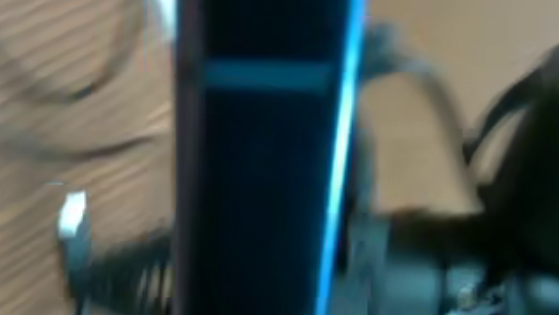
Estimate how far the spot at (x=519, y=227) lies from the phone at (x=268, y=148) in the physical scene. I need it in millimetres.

194 mm.

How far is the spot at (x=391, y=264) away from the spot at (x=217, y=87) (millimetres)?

178 mm.

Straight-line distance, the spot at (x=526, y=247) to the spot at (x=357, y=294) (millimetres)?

72 mm.

